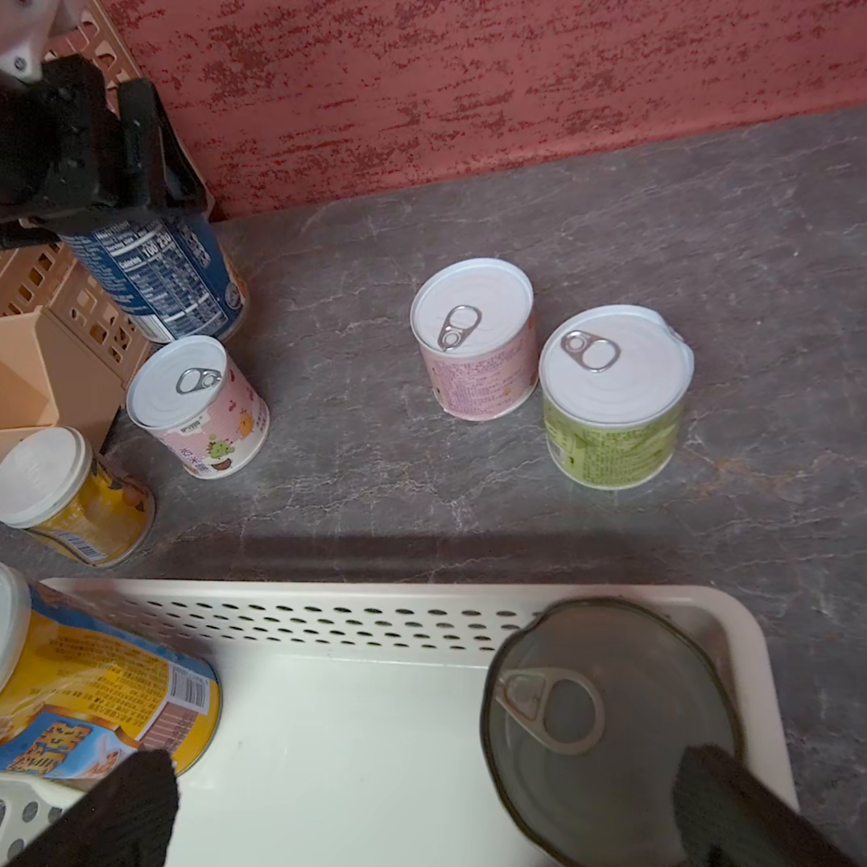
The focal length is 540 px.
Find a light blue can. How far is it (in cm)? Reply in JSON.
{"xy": [160, 266], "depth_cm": 35.2}
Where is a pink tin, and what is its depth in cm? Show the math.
Position in the image: (471, 310)
Edge pixels: (420, 344), (534, 334)
Apparent span = √((534 - 420)² + (344 - 334)²) = 114 px
True span ≈ 6.8 cm
Distance from the camera = focal length × true span / apparent span = 540 × 6.8 / 114 = 32.2 cm
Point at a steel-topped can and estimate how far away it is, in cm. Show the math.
Position in the image: (616, 364)
Edge pixels: (544, 397), (683, 397)
Apparent span = 683 - 544 = 139 px
True span ≈ 6.6 cm
Distance from the camera = focal length × true span / apparent span = 540 × 6.6 / 139 = 25.6 cm
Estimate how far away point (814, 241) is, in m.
0.361
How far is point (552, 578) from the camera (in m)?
0.299
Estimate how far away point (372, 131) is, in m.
0.513
